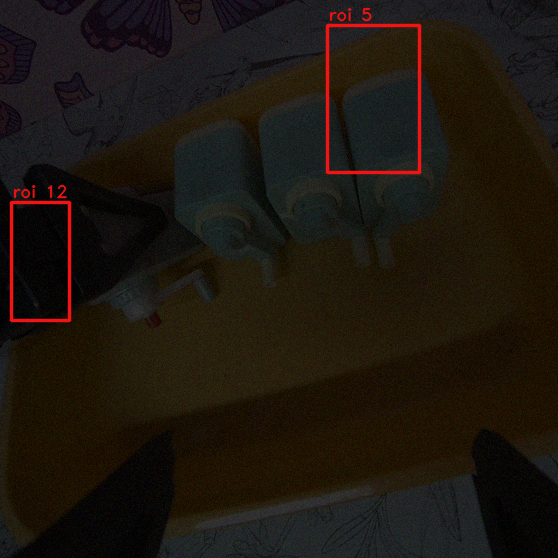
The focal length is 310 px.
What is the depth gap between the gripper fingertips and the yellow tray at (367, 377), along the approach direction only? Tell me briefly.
The axial distance from the jaws to the yellow tray at (367, 377) is 10.4cm.
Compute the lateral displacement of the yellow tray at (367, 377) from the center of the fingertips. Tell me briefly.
To be in line with the yellow tray at (367, 377), the fingertips should slide 2.9cm right.
